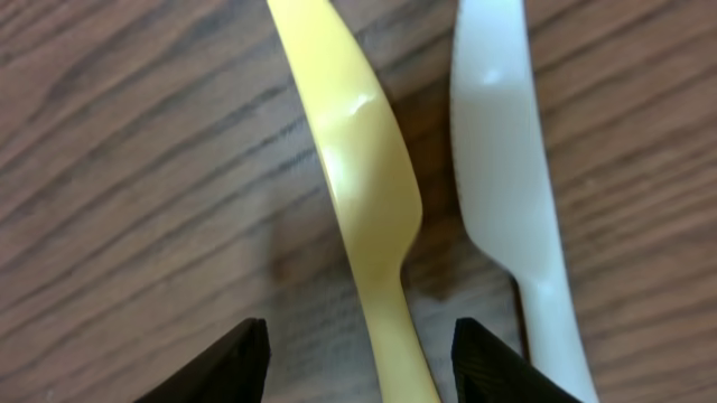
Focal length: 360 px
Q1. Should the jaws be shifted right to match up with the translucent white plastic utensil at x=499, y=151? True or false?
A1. True.

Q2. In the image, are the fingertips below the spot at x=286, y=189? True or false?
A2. True.

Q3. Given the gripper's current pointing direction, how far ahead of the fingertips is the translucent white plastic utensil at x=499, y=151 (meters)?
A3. Approximately 0.021 m.

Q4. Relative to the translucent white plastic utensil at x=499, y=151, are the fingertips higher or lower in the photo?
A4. Lower.

